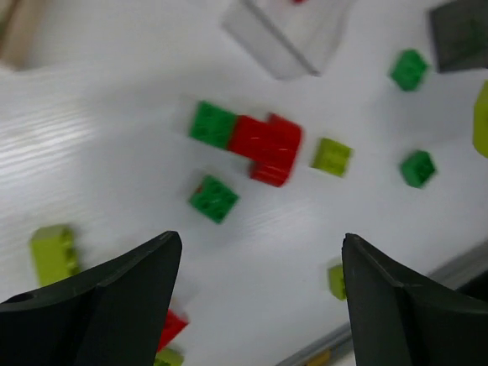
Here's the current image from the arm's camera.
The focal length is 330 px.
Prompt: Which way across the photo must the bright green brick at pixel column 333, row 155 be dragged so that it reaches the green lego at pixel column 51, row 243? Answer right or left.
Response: Left.

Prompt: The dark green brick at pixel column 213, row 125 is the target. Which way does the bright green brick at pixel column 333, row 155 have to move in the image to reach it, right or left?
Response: Left.

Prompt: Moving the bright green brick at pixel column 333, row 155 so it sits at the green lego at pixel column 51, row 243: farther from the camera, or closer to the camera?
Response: Closer.

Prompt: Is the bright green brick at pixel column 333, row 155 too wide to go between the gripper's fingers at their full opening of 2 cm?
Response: Yes.

